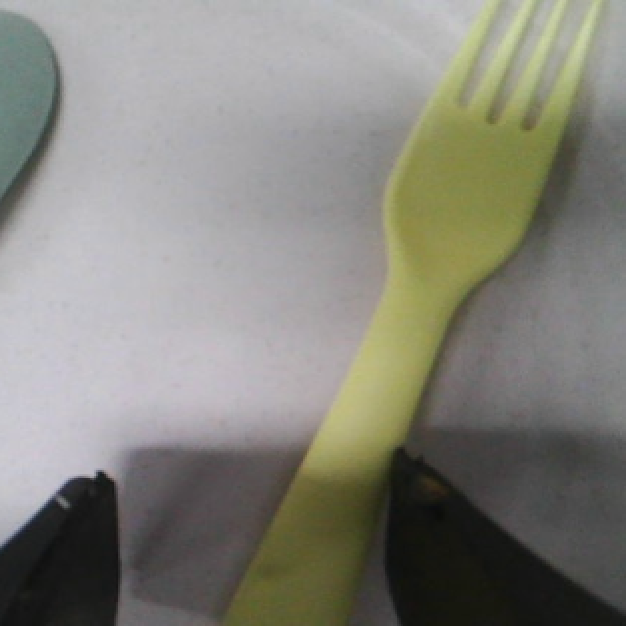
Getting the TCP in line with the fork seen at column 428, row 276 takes 3.0 centimetres right and 3.6 centimetres up.
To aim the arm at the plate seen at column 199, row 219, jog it 1.0 centimetres left and 4.2 centimetres up.
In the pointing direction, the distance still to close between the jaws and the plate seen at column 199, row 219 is 4.0 centimetres.
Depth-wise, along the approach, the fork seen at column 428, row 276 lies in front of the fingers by 2.2 centimetres.
